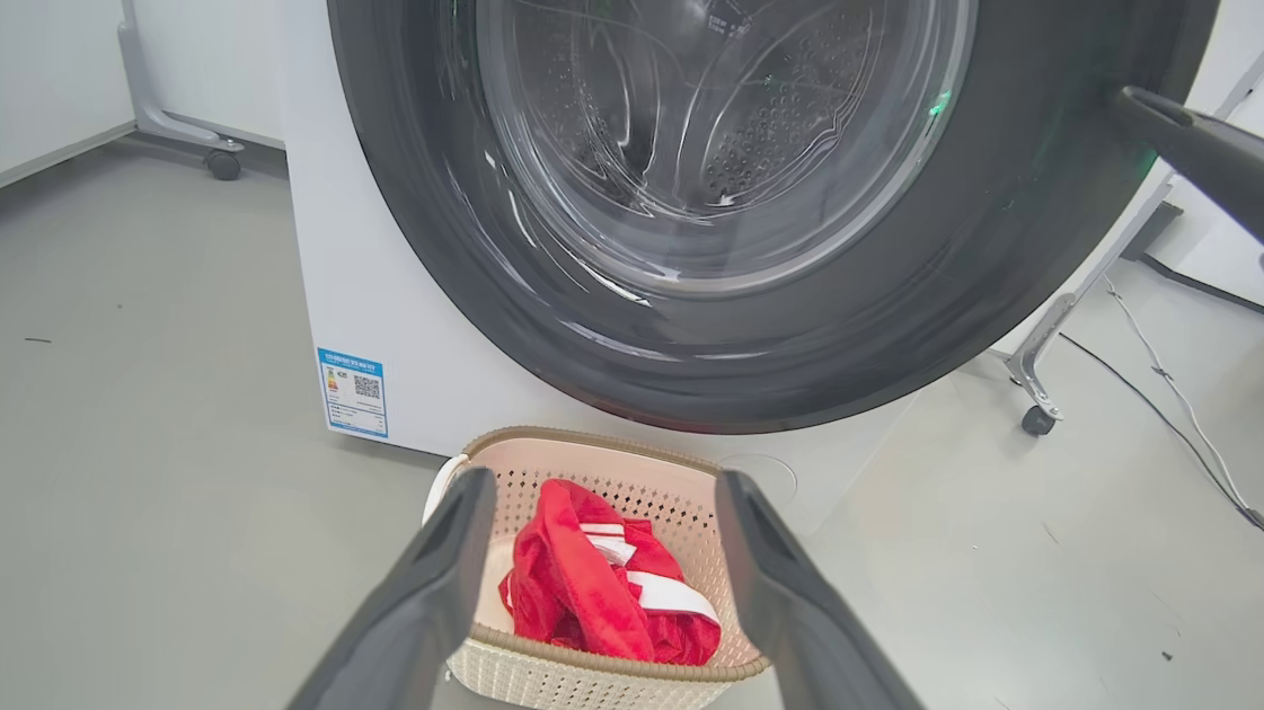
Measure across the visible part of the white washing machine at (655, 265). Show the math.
True size: about 57.6 cm
Opposite edges: (302, 265), (1077, 265)
Apparent size = 1077 - 302 = 775 px
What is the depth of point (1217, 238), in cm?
249.9
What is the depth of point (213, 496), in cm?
55.5
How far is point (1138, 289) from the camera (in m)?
2.320
